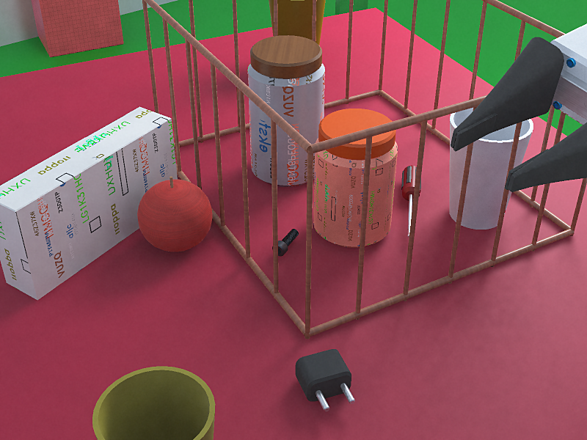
Measured from the camera, the jar near 293,97 is 72 centimeters away.
From where the picture was taken, pixel 453,276 is about 67 centimeters away.
From the look of it, pixel 194,105 is 70 centimeters from the camera.
From the viewpoint of this photo, the bolt near 286,242 is 70 centimeters away.
The real-world distance between the jar near 293,97 and the bolt near 286,242 is approximately 13 centimeters.
